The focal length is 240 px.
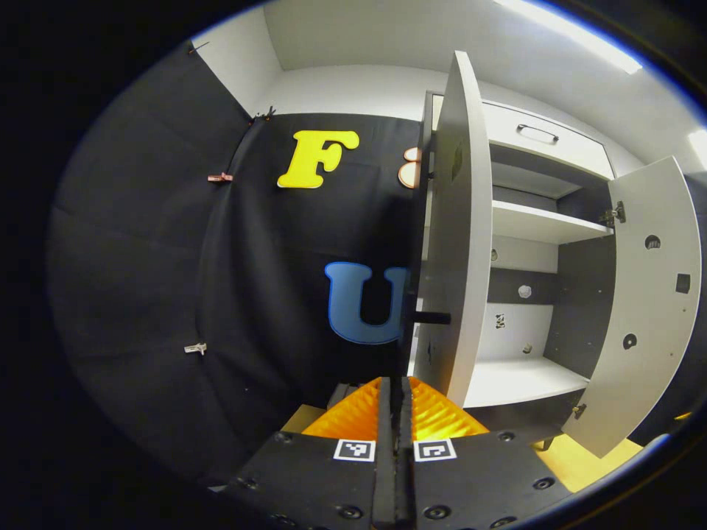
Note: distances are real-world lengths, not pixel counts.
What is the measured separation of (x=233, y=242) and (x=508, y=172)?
88.9 cm

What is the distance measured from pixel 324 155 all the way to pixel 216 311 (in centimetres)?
73.6

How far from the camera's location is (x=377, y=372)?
0.698 m

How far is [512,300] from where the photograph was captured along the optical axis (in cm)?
54.8

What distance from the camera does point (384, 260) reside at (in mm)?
724

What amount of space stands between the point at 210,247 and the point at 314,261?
41.1 cm

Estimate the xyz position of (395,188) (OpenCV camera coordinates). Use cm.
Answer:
(13.4, -29.0, 73.9)

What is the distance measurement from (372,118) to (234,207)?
25.61 inches

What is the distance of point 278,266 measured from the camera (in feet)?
2.434

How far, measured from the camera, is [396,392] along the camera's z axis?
11.1cm

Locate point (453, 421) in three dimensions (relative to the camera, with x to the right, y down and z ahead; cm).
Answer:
(3.9, 7.7, 7.3)

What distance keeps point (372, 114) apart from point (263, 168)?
0.511 meters

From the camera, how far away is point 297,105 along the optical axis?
2.741 feet

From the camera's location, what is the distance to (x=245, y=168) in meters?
0.774

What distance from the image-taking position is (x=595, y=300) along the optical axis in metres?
0.340

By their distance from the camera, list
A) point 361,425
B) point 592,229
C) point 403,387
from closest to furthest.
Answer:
point 361,425
point 403,387
point 592,229

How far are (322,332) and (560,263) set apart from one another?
797 mm

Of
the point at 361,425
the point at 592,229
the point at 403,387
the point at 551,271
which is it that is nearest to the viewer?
the point at 361,425

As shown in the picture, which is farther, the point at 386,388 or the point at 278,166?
the point at 278,166

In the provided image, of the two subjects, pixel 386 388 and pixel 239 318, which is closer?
pixel 386 388

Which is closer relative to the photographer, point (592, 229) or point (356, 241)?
point (592, 229)

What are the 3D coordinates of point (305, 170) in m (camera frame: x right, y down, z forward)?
(-0.183, -0.377, 0.766)

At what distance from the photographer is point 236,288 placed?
2.448 feet
